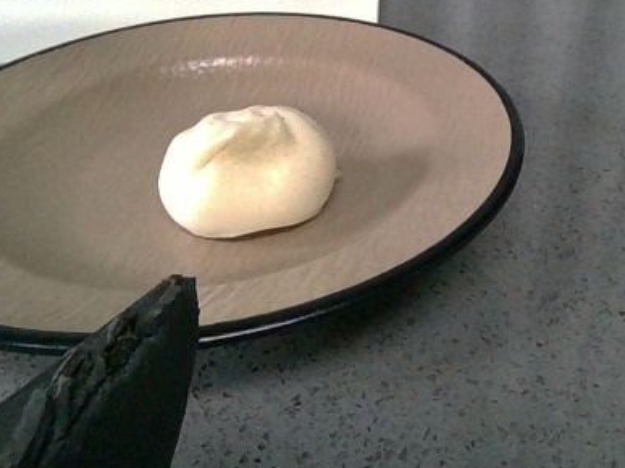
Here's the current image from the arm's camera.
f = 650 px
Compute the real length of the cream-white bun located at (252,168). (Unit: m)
0.061 m.
